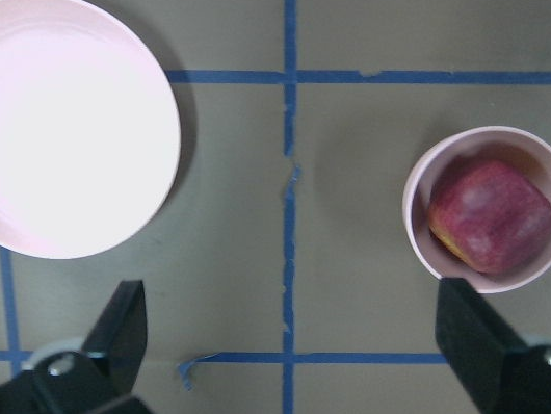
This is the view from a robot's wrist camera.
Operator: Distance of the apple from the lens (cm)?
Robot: 33.4
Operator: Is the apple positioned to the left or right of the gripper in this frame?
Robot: right
